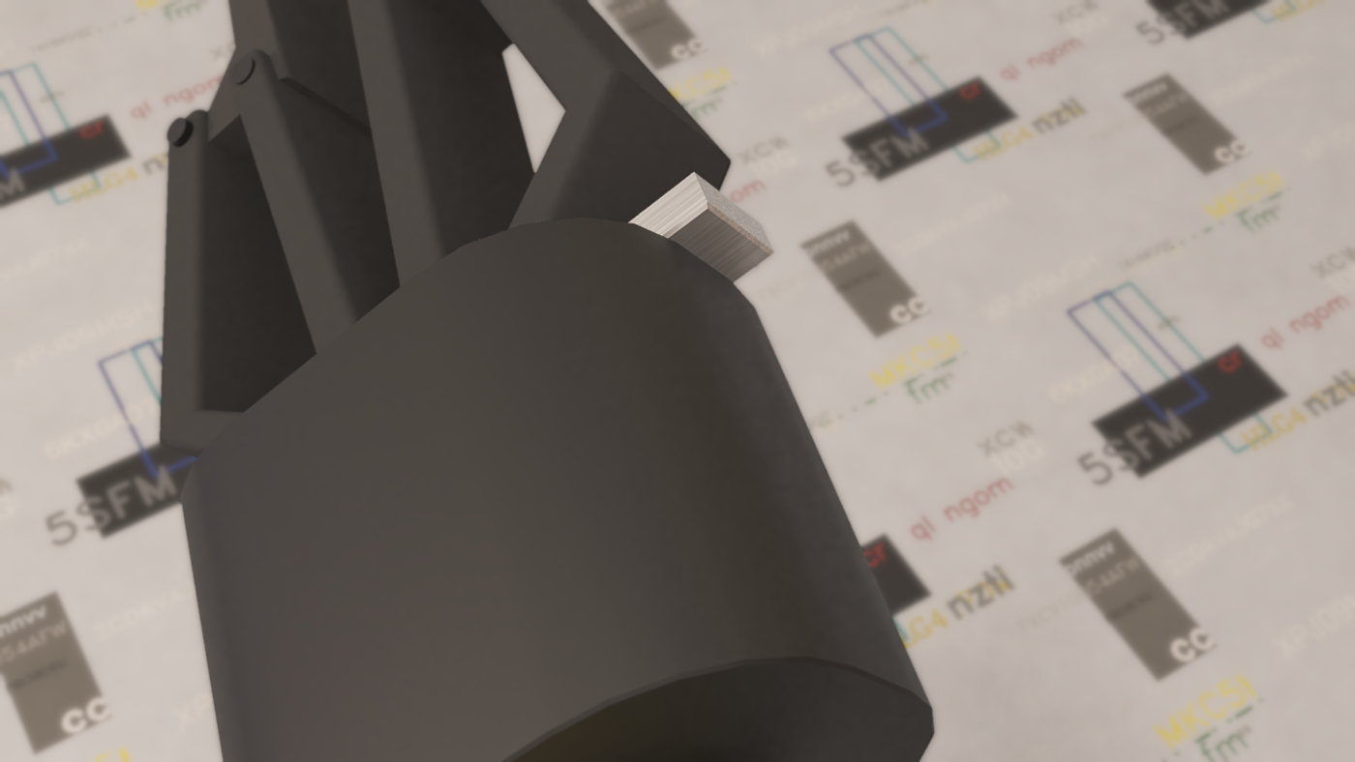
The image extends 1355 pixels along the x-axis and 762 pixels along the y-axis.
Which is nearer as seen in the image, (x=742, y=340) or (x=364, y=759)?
(x=364, y=759)

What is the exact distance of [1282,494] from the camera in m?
1.230

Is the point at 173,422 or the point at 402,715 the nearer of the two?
the point at 402,715

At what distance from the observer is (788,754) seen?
179 millimetres

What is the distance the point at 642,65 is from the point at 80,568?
104.4 cm

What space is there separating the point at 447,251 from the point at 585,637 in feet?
0.232

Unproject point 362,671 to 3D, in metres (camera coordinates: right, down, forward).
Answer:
(-0.033, 0.030, 0.175)

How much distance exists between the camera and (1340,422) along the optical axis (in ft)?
4.158

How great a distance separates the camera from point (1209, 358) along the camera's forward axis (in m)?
1.299

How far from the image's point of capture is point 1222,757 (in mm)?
1113

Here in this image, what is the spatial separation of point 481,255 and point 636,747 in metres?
0.058

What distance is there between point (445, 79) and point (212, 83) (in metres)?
1.281

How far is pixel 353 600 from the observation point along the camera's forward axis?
17.9 centimetres

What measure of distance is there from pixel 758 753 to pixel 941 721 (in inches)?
38.61

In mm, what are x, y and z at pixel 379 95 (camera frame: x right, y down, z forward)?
(-41, -39, 231)

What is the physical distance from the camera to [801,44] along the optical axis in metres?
1.488

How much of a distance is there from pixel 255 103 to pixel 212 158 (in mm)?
14

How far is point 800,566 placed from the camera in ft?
0.567

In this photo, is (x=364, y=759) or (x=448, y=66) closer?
(x=364, y=759)

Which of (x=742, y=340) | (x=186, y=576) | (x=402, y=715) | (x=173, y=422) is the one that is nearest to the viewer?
(x=402, y=715)

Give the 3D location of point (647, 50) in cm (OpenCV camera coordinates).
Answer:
(-2.6, -29.2, 148.1)

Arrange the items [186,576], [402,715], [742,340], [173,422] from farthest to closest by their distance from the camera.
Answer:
1. [186,576]
2. [173,422]
3. [742,340]
4. [402,715]

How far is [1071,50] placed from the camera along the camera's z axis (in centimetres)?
149.0
